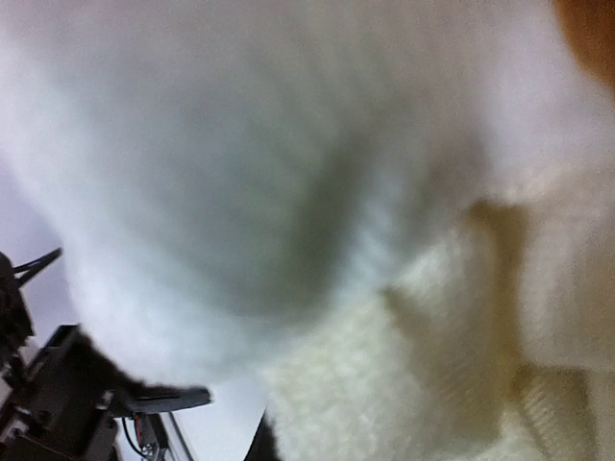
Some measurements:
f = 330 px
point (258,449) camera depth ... 2.4 in
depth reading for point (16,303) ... 4.5 in
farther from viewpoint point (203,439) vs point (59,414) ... point (203,439)
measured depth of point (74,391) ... 5.5 in
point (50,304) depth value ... 15.3 in
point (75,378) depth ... 5.6 in
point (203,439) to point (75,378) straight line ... 6.0 in
